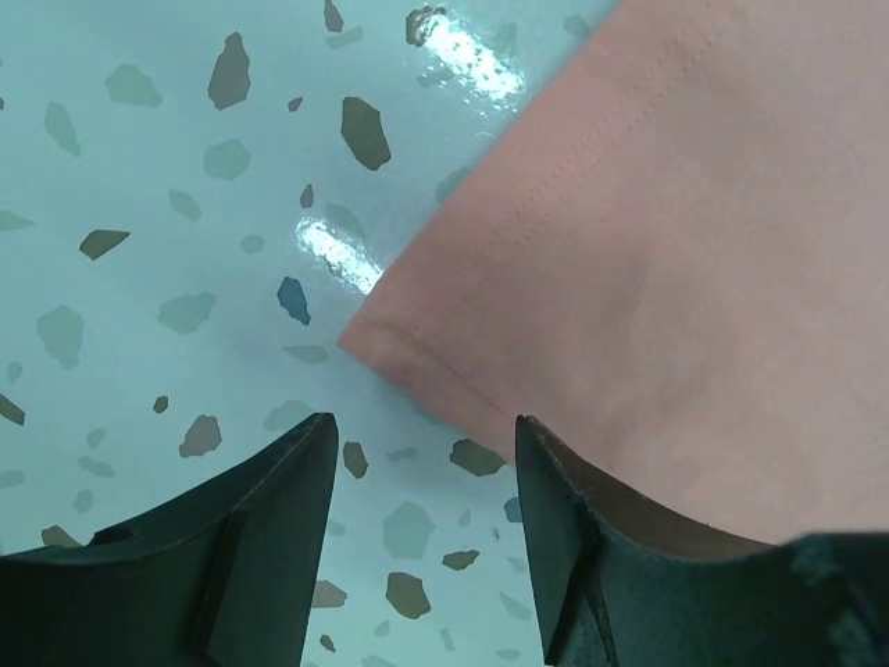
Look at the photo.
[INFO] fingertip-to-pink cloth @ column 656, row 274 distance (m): 0.08
